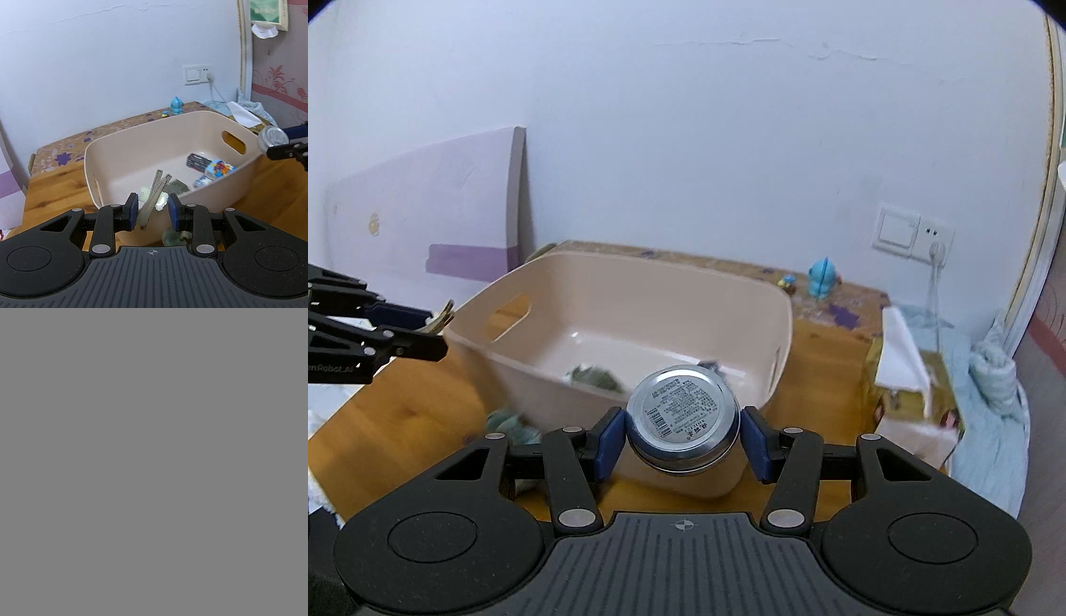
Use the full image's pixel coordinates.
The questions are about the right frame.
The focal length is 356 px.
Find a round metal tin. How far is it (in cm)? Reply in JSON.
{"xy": [682, 412], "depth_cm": 12.7}
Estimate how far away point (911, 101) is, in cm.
44.3
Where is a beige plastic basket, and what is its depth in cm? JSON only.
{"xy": [638, 294], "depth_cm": 41.5}
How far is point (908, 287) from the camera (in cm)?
63.0
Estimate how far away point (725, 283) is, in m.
0.373
